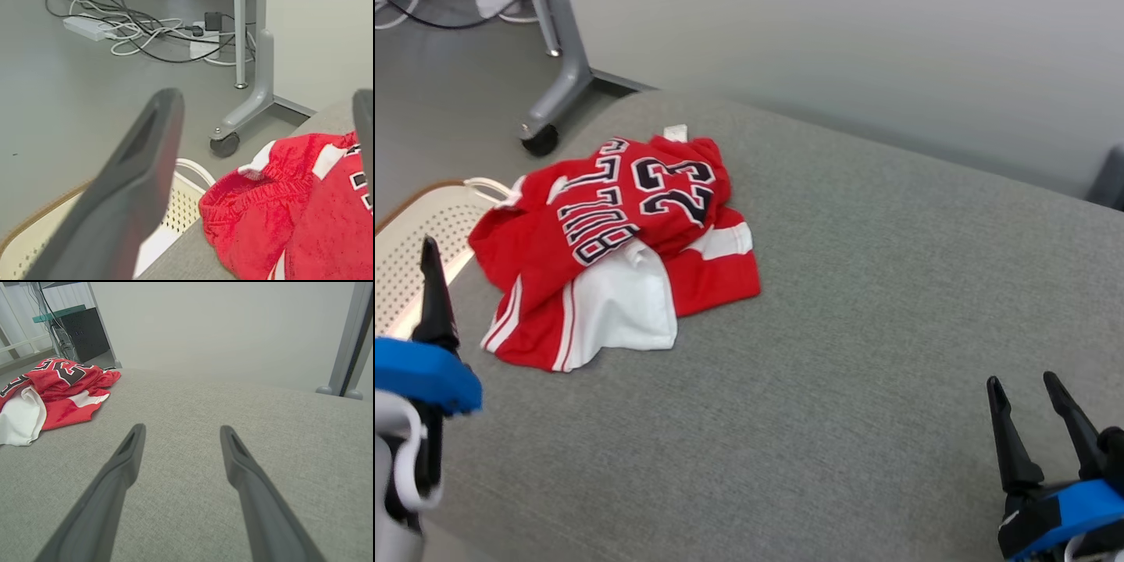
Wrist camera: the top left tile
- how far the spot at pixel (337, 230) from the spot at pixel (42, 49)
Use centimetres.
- Looks like 148.7 centimetres.
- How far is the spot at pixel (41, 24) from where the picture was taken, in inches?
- Roughly 69.6 inches.
